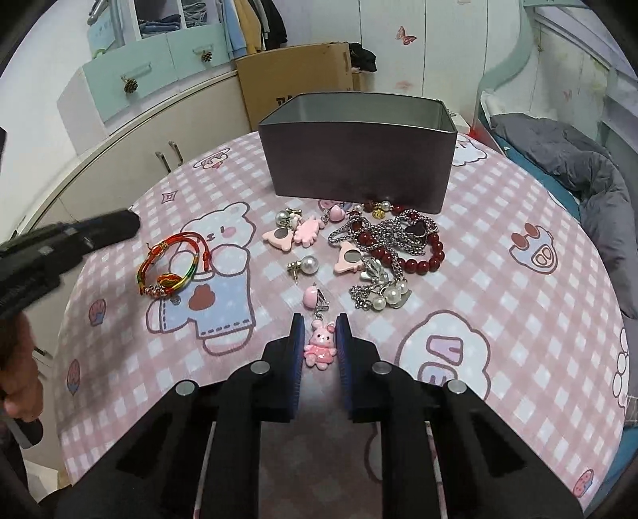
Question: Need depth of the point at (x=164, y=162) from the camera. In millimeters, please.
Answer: The camera is 643 mm from the point at (x=164, y=162).

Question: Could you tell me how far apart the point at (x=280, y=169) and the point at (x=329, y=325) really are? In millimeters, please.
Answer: Around 127 mm.

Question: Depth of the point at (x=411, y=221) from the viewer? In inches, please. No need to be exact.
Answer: The point at (x=411, y=221) sits about 6 in away.

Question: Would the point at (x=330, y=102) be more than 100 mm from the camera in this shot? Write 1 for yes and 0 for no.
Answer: 1

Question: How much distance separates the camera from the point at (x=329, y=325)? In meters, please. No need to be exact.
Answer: Its depth is about 0.13 m.

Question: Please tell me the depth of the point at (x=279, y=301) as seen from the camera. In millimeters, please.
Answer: The point at (x=279, y=301) sits about 142 mm away.

